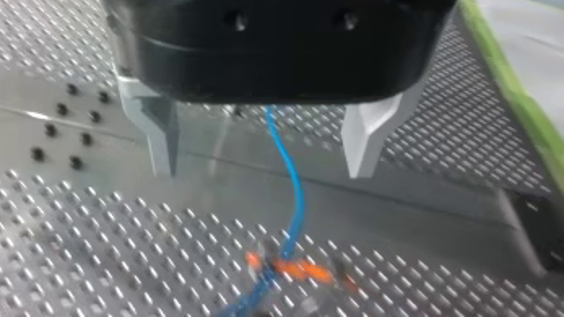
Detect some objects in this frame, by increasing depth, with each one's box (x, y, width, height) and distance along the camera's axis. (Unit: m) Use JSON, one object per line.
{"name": "orange clip", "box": [245, 252, 113, 41], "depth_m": 0.386}
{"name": "black screw", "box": [31, 146, 15, 17], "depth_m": 0.400}
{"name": "black screw", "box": [70, 156, 13, 15], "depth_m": 0.403}
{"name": "black plastic part", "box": [507, 192, 57, 81], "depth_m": 0.497}

